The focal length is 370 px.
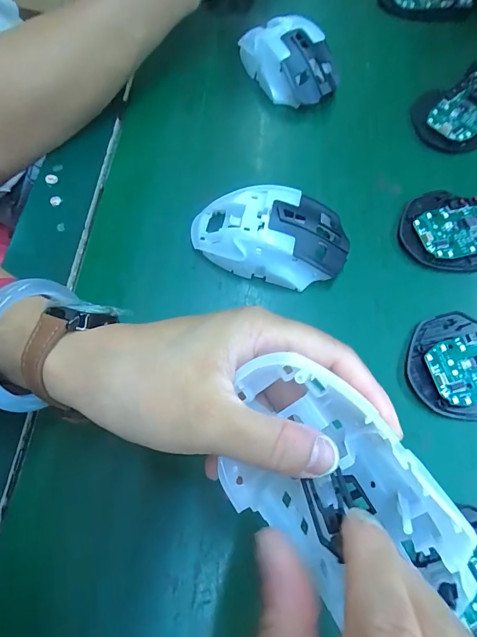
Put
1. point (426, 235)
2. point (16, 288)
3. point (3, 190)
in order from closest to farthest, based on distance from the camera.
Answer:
point (16, 288)
point (426, 235)
point (3, 190)

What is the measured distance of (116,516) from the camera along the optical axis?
238mm

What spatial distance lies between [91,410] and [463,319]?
259 millimetres

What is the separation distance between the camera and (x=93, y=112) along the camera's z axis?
32.4cm

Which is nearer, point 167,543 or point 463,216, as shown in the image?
point 167,543

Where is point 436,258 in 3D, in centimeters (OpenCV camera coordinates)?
(15.5, -4.7, 29.4)

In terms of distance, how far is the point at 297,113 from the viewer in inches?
13.95

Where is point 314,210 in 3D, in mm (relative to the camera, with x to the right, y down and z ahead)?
(56, -80, 279)

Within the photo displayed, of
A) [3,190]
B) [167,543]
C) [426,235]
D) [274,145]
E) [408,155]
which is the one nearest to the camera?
[167,543]

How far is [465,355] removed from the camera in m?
0.259

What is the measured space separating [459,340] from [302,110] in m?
0.246

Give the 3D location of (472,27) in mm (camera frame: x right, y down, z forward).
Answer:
(258, -320, 413)

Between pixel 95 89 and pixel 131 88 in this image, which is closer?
pixel 95 89

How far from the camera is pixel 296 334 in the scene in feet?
0.519

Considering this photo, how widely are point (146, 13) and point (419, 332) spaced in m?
0.326

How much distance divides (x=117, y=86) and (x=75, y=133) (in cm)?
5.4

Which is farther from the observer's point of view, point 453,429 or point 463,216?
point 463,216

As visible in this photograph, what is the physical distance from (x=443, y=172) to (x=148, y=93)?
276 mm

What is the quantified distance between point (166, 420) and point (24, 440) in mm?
152

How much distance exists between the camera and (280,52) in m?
0.338

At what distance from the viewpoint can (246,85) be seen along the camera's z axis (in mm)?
362

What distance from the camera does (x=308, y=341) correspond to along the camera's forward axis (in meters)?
0.158

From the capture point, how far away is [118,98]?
1.108 ft
